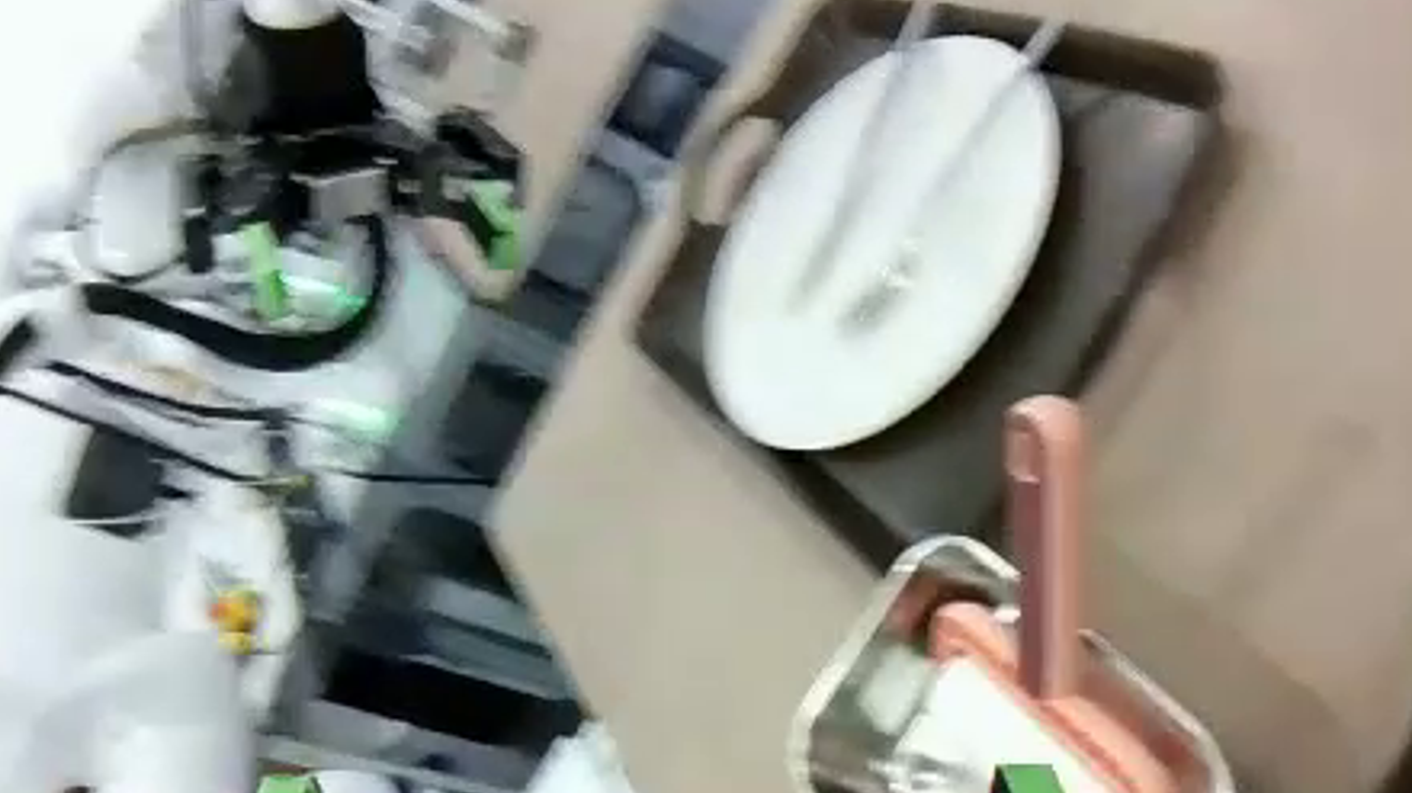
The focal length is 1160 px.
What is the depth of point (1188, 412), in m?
0.44
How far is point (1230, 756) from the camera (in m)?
0.38
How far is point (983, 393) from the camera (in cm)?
54.4
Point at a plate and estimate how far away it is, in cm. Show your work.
Location: (803, 380)
Edge pixels: (755, 441), (1009, 47)
Span in the image = sqrt((1009 - 755)^2 + (441 - 47)^2) = 469 px
Real span ≈ 26.5 cm
Depth = focal length * real span / span in the image = 1160 * 26.5 / 469 = 65.5 cm
